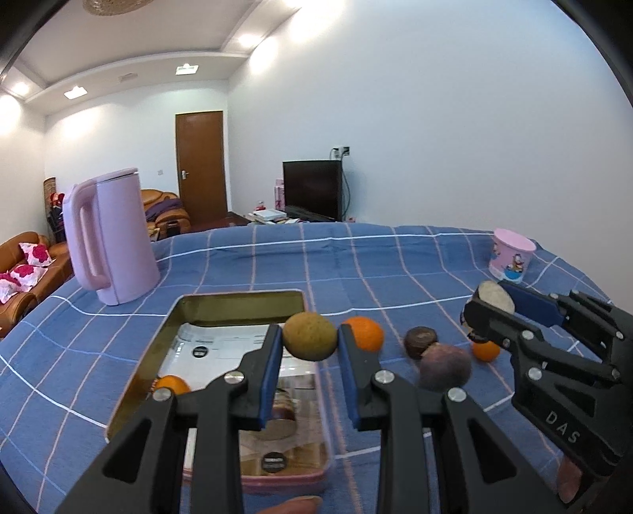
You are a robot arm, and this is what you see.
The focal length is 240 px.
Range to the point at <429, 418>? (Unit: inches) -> 2.4 in
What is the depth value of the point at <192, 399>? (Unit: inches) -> 2.6 in
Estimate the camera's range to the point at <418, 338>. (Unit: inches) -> 8.8 in
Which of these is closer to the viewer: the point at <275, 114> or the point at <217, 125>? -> the point at <275, 114>
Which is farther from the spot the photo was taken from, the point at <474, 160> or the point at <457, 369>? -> the point at <474, 160>
